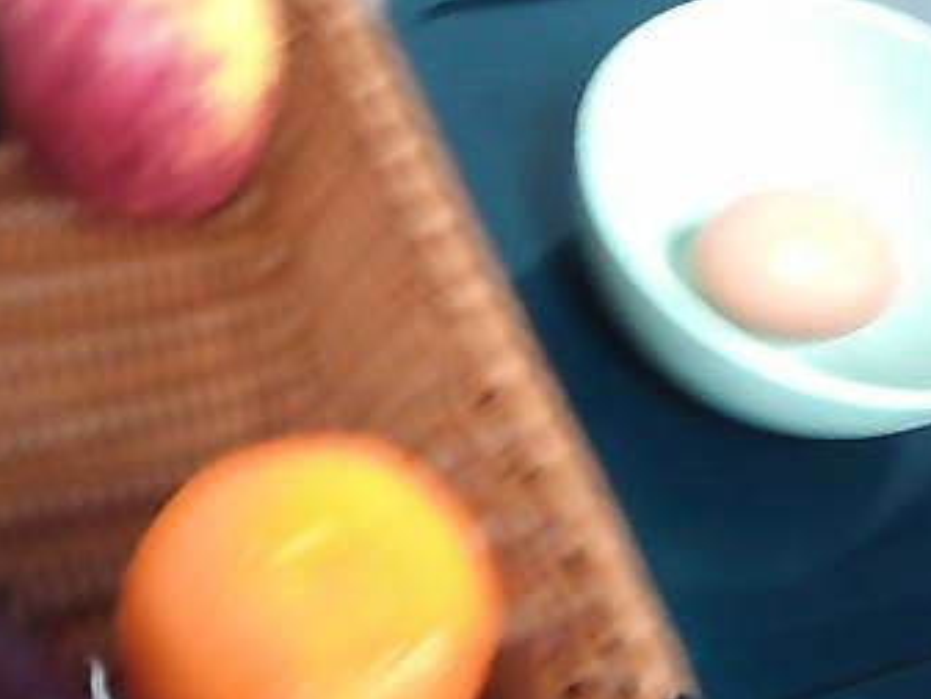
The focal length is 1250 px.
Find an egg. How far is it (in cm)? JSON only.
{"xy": [791, 261], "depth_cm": 36.5}
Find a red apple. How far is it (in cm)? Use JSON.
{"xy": [133, 17], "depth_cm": 29.1}
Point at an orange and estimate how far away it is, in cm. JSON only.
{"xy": [310, 606], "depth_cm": 23.8}
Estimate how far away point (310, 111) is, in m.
0.337
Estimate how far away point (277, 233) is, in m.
0.349
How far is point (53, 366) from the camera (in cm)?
32.3
